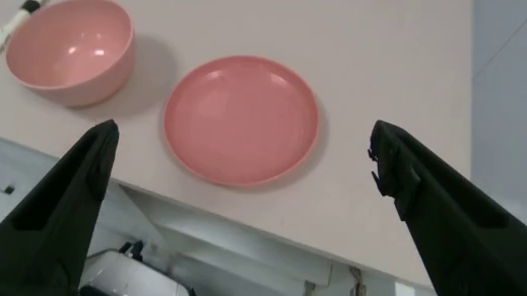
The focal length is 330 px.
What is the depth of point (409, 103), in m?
0.368
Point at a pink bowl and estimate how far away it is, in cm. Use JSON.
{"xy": [71, 53], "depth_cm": 42.5}
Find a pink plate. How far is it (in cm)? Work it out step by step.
Location: (241, 120)
Edges: (164, 113), (318, 128)
Apparent span = √((318 - 164)² + (128 - 113)²) = 155 px
Physical span ≈ 16.4 cm
Distance from the camera = focal length × physical span / apparent span = 330 × 16.4 / 155 = 34.9 cm
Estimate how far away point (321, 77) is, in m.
0.396
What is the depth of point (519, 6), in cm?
59.3
